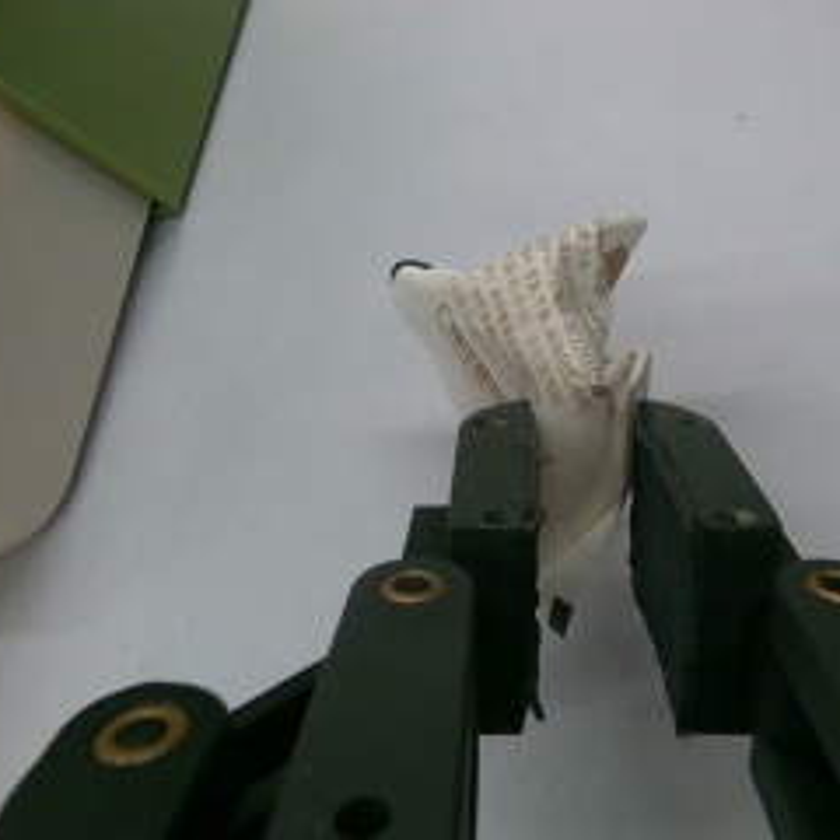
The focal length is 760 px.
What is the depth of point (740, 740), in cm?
11.2
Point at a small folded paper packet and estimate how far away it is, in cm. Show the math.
Location: (537, 330)
Endpoints: (517, 251), (589, 568)
Size in the image = sqrt((589 - 517)**2 + (568 - 251)**2) = 325 px
Real size ~ 4.1 cm
Depth = focal length * real size / size in the image = 760 * 4.1 / 325 = 9.6 cm
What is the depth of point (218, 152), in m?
0.21
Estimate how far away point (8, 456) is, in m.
0.14
